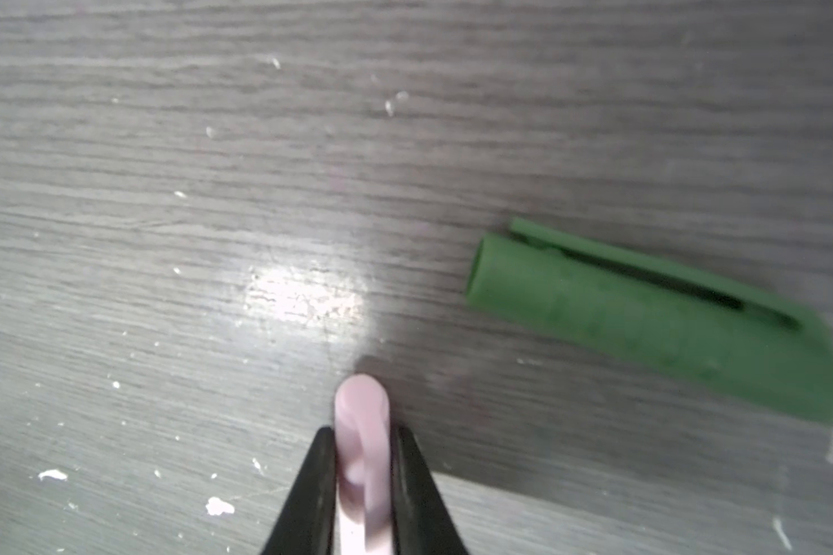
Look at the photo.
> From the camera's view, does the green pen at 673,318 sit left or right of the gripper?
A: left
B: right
B
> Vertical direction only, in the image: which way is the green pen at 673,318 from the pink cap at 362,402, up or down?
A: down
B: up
B
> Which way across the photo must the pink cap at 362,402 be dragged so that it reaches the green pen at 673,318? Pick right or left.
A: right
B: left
A
